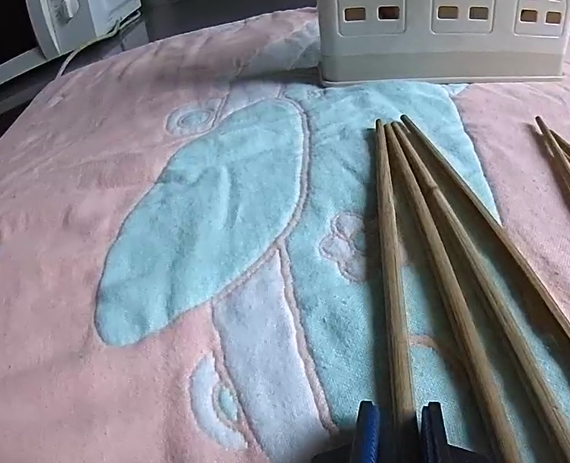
[request] Quick sanity check: the surface at (47,105) more than 0.18 meters out from the camera? Yes or no?
[reply] Yes
[request] Give the depth of the surface at (359,173) relative to the camera.
[reply] 0.215 meters
[request] Which is farther from the spot the photo was taken from, the surface at (88,173) or the surface at (254,8)?
[reply] The surface at (254,8)
[request] Work out how far the surface at (292,171) is from the camera's viewpoint.
[reply] 0.226 meters
[request] Distance of the surface at (34,218) from the lens?
[reply] 0.249 meters
